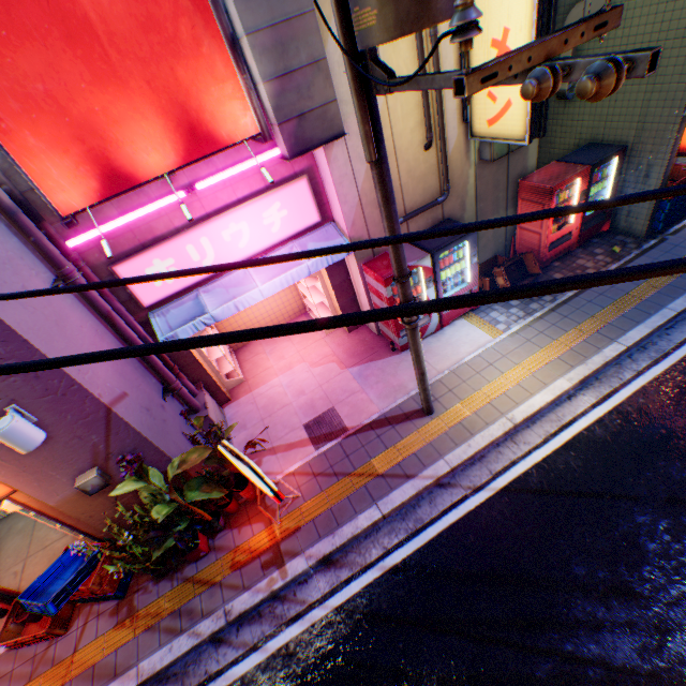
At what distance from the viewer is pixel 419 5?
2.04 metres

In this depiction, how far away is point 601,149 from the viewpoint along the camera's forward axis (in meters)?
7.97

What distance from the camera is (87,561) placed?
541cm

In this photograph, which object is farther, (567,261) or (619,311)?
(567,261)

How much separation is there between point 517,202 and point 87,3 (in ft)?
27.6

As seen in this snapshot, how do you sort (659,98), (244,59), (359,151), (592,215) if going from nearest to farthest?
(244,59)
(359,151)
(659,98)
(592,215)

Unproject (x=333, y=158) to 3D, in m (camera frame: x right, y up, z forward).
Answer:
(-0.16, 3.22, 5.98)

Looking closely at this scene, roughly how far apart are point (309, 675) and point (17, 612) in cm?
513

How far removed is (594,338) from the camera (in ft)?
22.4

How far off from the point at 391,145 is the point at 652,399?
20.9 feet

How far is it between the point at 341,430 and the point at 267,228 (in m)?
4.20

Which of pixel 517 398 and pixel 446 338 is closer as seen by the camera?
pixel 517 398

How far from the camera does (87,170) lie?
446cm

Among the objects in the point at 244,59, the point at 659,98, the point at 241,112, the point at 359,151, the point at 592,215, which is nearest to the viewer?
the point at 241,112

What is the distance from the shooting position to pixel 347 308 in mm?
8602

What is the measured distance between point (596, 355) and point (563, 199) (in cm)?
385

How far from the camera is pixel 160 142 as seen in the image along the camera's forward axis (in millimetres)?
4637

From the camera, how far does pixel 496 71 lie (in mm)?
1678

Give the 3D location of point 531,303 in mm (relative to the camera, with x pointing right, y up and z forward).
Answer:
(4385, 912, 7996)

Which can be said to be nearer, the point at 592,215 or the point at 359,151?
the point at 359,151

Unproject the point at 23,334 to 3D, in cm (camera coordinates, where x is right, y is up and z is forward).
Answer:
(-348, 9, 373)

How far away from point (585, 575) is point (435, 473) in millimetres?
2234

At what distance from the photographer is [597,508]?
497 cm
